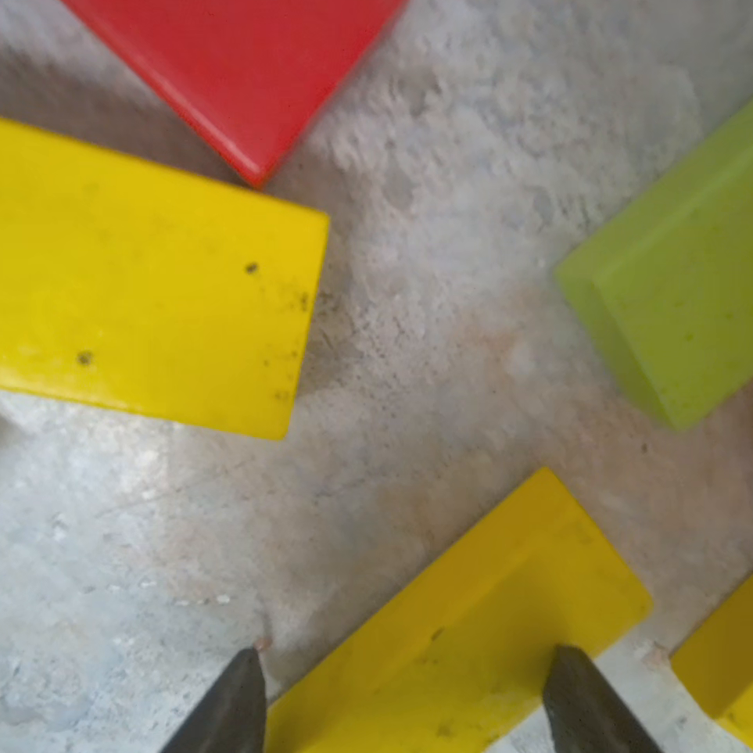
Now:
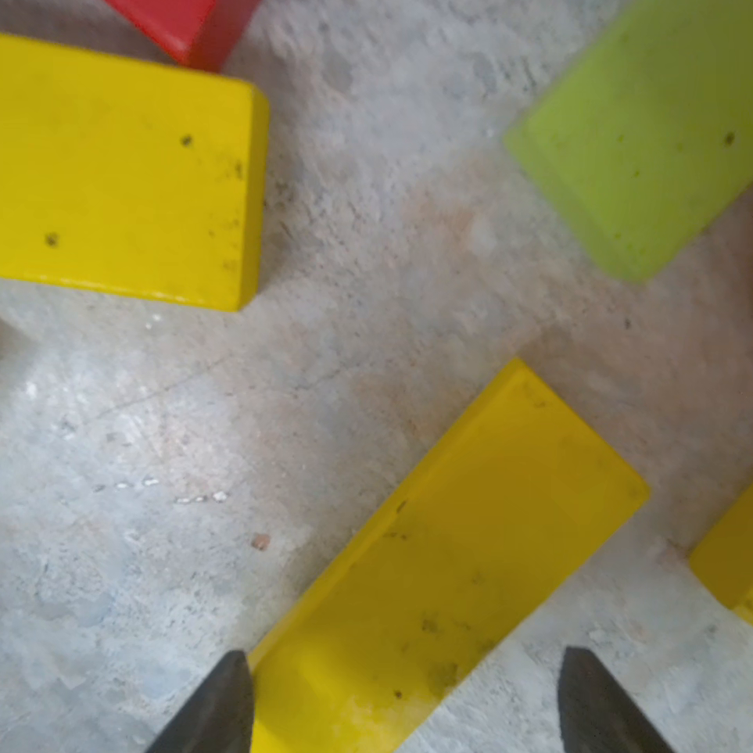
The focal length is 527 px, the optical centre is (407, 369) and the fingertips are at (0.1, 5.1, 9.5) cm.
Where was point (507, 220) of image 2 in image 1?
[547, 346]
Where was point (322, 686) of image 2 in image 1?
out of view
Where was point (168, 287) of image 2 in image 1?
[211, 414]
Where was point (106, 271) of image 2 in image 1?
[143, 394]
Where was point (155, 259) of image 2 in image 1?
[200, 386]
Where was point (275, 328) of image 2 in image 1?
[303, 435]
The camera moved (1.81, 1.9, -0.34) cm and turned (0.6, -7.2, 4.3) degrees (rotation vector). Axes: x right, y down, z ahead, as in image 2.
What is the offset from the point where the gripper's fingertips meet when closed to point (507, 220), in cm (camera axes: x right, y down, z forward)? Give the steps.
In image 1: (547, 346)
Lens distortion: small
With the camera's turn undone = (547, 346) rotated by (-0.6, 7.2, -4.3) degrees = (619, 337)
Parallax in y = 337 - 220 = 117 px
Pixels from centre = 337 - 369 = -32 px
Depth = (focal length × move down - pixels from centre × move ahead) / parallax = (527 × 1.9 - (-32) × (-0.34)) / 117 = (1001.3 - 10.88) / 117 = 990.42 / 117 = 8.5 cm
Right of the camera ≈ 1.6 cm
Down from the camera ≈ -2.2 cm
Offset = (right, down, depth) - fingertips = (1.6, -2.2, 8.5) - (0.1, 5.1, 9.5) = (1.5, -7.3, -1.0) cm
Between the fingers? no
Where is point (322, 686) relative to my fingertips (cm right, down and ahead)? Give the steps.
In image 1: out of view, so can't triangulate
Depth by eye ≈ 9.6 cm
Right of the camera ≈ -1.5 cm
Down from the camera ≈ 5.3 cm
Offset = (right, down, depth) - fingertips = (-1.5, 5.3, 9.6) - (0.1, 5.1, 9.5) = (-1.6, 0.2, 0.1) cm
Between the fingers? yes
